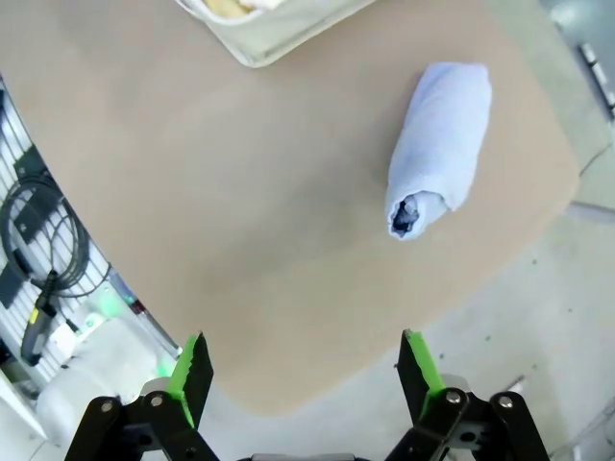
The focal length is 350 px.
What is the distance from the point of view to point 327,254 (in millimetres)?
408

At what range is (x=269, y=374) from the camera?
17.36 inches

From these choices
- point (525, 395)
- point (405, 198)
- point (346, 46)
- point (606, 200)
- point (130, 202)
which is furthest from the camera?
point (525, 395)

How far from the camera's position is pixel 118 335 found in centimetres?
52.4

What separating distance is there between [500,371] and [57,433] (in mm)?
1817

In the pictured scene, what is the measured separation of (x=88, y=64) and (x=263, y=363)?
1.509 ft

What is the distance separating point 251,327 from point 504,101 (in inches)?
17.05

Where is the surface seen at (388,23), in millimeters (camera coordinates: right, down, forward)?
(95, -252, 352)

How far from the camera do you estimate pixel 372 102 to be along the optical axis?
372mm

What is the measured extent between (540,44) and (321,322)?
1618 millimetres

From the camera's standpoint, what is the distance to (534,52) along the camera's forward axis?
1.178 meters

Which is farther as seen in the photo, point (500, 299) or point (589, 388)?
point (589, 388)

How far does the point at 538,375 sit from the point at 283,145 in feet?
6.382

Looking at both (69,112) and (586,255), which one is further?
(586,255)

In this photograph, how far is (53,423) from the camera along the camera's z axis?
309 millimetres

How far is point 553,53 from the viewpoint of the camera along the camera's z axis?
1.175 m

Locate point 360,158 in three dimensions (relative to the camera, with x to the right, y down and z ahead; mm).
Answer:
(59, -88, 386)

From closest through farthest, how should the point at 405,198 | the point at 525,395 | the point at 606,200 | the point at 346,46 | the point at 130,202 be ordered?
the point at 405,198 → the point at 346,46 → the point at 130,202 → the point at 606,200 → the point at 525,395

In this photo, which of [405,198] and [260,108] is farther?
[260,108]

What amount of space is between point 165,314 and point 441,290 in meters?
0.356

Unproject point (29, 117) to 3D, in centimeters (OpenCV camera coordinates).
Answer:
(-39.7, -17.0, 36.2)

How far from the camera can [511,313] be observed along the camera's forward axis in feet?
4.712

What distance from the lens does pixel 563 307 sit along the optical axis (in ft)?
4.756
